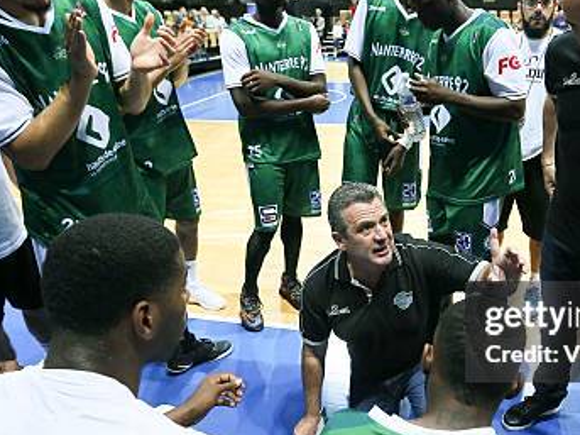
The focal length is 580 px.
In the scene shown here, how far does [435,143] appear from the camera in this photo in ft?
11.0

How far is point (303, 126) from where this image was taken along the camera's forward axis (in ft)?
12.6

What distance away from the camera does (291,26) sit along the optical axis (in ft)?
12.5

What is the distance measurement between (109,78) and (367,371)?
176 centimetres

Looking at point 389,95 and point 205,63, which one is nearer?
point 389,95

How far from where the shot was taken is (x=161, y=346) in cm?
136

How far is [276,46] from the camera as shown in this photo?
12.4 feet

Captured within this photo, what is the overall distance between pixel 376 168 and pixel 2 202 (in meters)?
2.17

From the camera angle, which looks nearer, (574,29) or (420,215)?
(574,29)

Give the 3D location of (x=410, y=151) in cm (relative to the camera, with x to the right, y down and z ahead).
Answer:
(80, -44, 375)

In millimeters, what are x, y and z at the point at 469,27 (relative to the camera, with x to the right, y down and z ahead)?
(982, -1039, 3041)

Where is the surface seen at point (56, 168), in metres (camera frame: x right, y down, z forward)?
(-0.95, -0.20, 2.55)

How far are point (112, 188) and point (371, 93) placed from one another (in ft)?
5.91

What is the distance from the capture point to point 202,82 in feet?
54.3

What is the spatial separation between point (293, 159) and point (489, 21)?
151 centimetres

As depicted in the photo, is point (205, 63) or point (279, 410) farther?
point (205, 63)

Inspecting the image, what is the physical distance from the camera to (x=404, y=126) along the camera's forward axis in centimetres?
357

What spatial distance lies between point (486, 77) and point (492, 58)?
11 centimetres

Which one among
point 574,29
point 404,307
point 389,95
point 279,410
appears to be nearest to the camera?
point 574,29

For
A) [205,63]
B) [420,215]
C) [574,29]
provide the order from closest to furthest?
[574,29], [420,215], [205,63]

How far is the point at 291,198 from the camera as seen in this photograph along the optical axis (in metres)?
3.95

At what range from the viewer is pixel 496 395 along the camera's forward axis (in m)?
1.45
